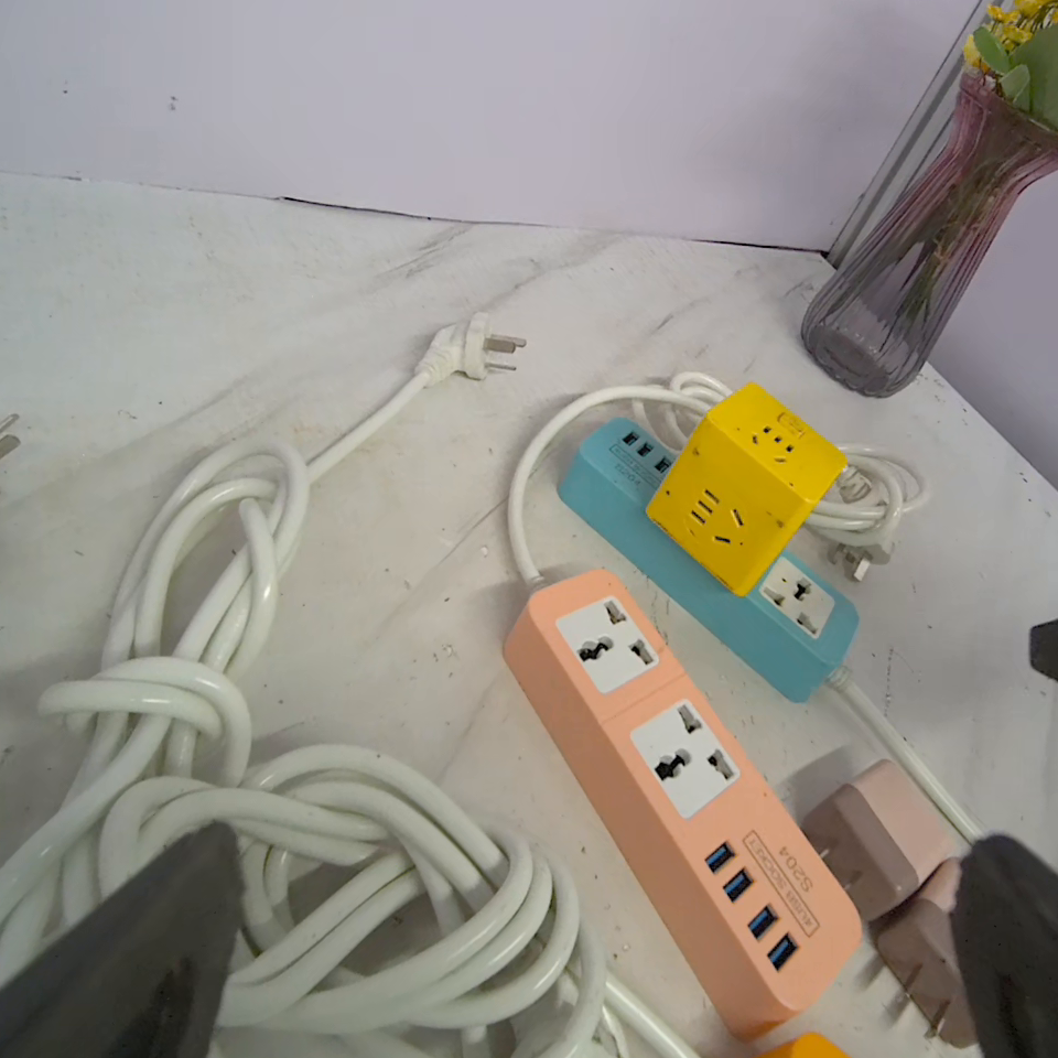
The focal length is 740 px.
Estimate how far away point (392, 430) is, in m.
0.375
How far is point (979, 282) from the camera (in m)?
0.718
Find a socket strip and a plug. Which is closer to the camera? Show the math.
Socket strip: at (760, 918), depth ~ 24.8 cm
Plug: at (878, 835), depth ~ 29.0 cm
Comparison: 24.8 < 29.0
Answer: socket strip
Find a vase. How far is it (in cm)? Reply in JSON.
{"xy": [878, 312], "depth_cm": 58.9}
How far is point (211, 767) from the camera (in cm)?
21.5
